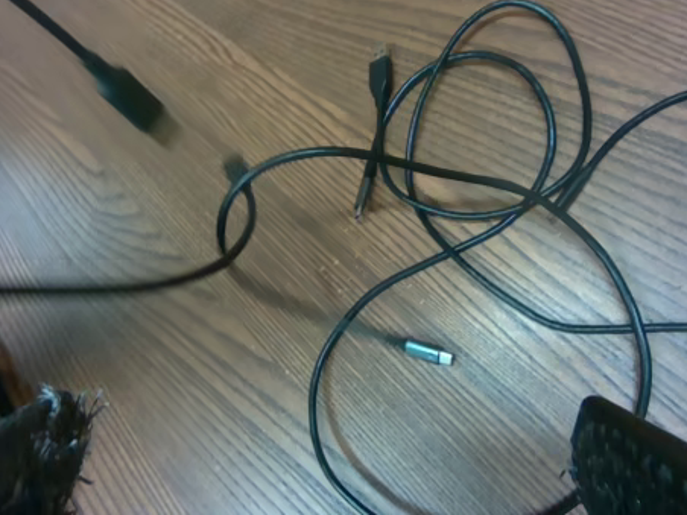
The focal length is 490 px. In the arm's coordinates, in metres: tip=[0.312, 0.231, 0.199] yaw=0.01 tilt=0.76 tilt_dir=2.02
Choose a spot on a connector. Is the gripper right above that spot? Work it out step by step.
Connector: at (423, 350)
Where the gripper would land: (473, 384)
Offset right in the image ≈ -0.028 m
Offset up in the image ≈ 0.019 m
Image right, in the arm's axes = (cos(yaw), sin(yaw)) = (cos(0.01), sin(0.01)) = (1.000, 0.010)
Image up, in the arm's axes = (-sin(yaw), cos(yaw)) = (-0.010, 1.000)
Move = offset right * image right + offset up * image up = -0.028 * (1.000, 0.010) + 0.019 * (-0.010, 1.000) = (-0.028, 0.019) m
New position = tip + move = (0.312, 0.231) + (-0.028, 0.019) = (0.284, 0.250) m
Distance to move = sqrt((-0.028)^2 + 0.019^2) = 0.034 m
Lined up (within 0.02 m)? 0.034 >= 0.02, so no
